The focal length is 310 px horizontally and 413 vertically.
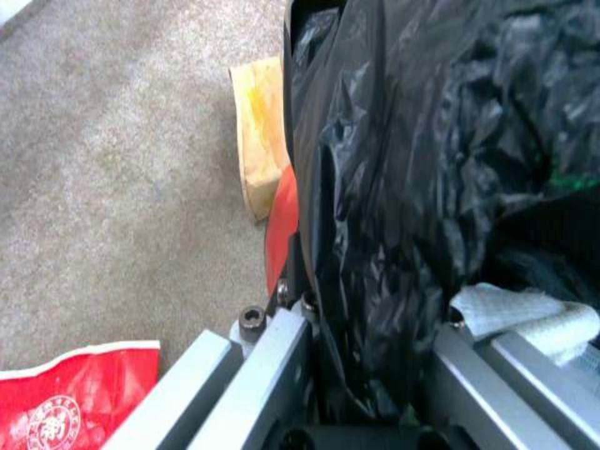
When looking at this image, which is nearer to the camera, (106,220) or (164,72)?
(106,220)

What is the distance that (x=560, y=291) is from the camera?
0.314 ft

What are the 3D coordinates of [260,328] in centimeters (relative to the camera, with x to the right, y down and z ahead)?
(-1.2, 2.3, 9.2)

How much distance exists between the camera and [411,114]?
6.7cm

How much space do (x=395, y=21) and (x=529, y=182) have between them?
0.041m

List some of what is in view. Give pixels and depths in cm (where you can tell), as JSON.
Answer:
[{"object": "liner", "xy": [400, 188], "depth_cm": 6.8}, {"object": "tan paper bag", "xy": [259, 137], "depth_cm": 36.1}, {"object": "red wall", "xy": [282, 225]}]

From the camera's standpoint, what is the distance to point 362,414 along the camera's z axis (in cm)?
7.7

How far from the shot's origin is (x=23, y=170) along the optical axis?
0.342m

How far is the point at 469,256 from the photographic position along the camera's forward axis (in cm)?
6.6

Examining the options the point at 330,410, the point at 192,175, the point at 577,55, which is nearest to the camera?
the point at 577,55

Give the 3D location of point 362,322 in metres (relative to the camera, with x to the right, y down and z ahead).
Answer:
(0.015, 0.018, 0.075)

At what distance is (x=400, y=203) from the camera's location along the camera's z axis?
6.8 centimetres

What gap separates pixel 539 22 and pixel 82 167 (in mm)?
428

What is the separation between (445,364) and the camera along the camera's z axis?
0.074 metres

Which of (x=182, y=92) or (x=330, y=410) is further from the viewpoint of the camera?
(x=182, y=92)

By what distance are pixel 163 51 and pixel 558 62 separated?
1.554 ft

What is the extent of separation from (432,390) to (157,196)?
36.4cm

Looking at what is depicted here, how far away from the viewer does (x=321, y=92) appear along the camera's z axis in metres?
0.092
